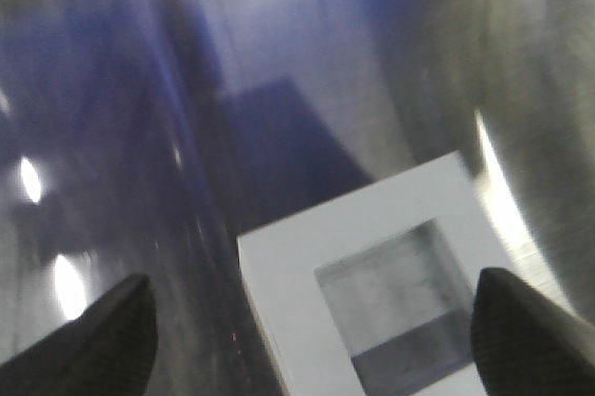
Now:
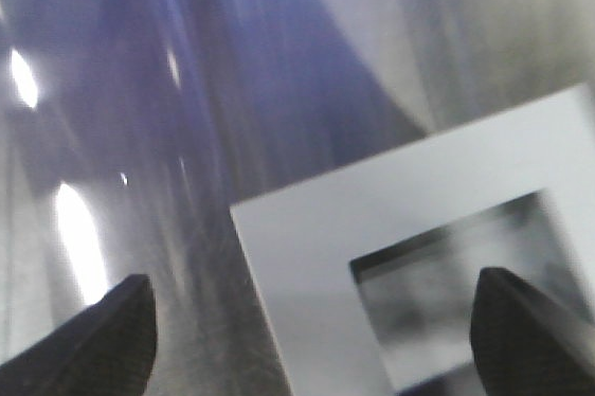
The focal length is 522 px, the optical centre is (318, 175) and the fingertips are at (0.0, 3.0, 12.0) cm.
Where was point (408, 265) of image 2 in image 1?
[355, 272]
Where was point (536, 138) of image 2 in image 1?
[429, 184]
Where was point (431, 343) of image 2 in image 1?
[373, 324]
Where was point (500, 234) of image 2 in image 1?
[415, 250]
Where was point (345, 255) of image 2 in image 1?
[311, 267]
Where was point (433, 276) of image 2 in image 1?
[373, 280]
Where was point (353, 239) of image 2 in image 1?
[316, 256]
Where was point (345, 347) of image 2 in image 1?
[315, 330]
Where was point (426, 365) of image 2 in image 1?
[370, 339]
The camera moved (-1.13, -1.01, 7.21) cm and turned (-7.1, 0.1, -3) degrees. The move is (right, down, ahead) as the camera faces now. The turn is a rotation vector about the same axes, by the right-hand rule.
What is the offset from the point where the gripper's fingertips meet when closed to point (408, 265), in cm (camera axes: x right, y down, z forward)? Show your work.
Match in image 1: (355, 272)
Lens distortion: small
Corrected for the turn = (355, 272) rotated by (7.1, -0.1, 3) degrees = (350, 208)
Disparity in x = 350 - 408 = -58 px
Pixels from centre = 350 - 318 = 32 px
Depth = (focal length · move right - pixels from centre · move ahead) / disparity = (522 · (-1.13) - 32 · 7.21) / (-58) = (-589.86 - 230.72) / (-58) = -820.58 / (-58) = 14.1 cm
Right of the camera = (x - centre x) · depth / focal length = (408 - 318) · 14.1 / 522 = 2.4 cm
Down from the camera = (y - centre y) · depth / focal length = (265 - 175) · 14.1 / 522 = 2.4 cm
Offset = (right, down, depth) - fingertips = (2.4, 2.4, 14.1) - (0.0, 3.0, 12.0) = (2.4, -0.6, 2.1) cm
Between the fingers? no
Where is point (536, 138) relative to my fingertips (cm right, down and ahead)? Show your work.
Match in image 1: (429, 184)
Lens distortion: small
Corrected for the turn = (429, 184) rotated by (7.1, -0.1, 3) degrees = (430, 125)
Disparity in x = 430 - 536 = -106 px
Pixels from centre = 430 - 318 = 112 px
Depth = (focal length · move right - pixels from centre · move ahead) / disparity = (522 · (-1.13) - 112 · 7.21) / (-106) = (-589.86 - 807.52) / (-106) = -1397.38 / (-106) = 13.2 cm
Right of the camera = (x - centre x) · depth / focal length = (536 - 318) · 13.2 / 522 = 5.5 cm
Down from the camera = (y - centre y) · depth / focal length = (138 - 175) · 13.2 / 522 = -0.9 cm
Offset = (right, down, depth) - fingertips = (5.5, -0.9, 13.2) - (0.0, 3.0, 12.0) = (5.5, -3.9, 1.2) cm
Between the fingers? no
